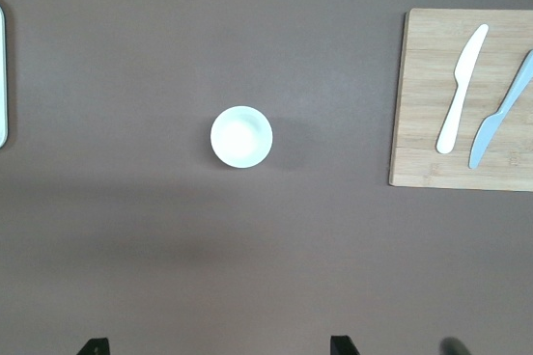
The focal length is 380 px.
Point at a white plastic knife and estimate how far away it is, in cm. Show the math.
Location: (466, 62)
Edges: (441, 153), (477, 29)
Apparent span = √((477 - 441)² + (153 - 29)²) = 129 px
Actual span ≈ 16.7 cm
Distance = focal length × actual span / apparent span = 380 × 16.7 / 129 = 49.2 cm
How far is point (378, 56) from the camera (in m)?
0.52
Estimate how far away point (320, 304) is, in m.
0.58
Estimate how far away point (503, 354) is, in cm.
58.6
